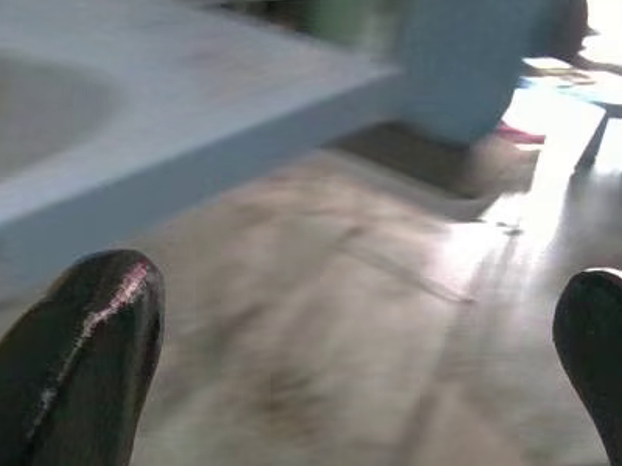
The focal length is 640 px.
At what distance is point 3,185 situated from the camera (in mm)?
342

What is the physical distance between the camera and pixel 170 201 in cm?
39.1

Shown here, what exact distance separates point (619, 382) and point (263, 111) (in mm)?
391

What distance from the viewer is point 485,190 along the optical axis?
1.060 meters

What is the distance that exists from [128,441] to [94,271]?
0.024 m

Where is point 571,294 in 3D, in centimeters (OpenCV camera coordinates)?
(4.2, 1.0, 10.0)

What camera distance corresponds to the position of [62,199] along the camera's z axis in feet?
1.093

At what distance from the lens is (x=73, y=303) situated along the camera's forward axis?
0.077m

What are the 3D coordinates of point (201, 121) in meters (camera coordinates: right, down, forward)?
(-0.073, -0.074, 0.430)

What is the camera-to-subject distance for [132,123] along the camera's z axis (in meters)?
0.419

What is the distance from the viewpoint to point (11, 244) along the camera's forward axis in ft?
1.025

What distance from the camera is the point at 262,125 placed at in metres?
0.437

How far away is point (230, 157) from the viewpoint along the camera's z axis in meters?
0.424

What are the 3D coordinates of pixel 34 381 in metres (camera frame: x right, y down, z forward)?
(-0.028, 0.015, 0.064)
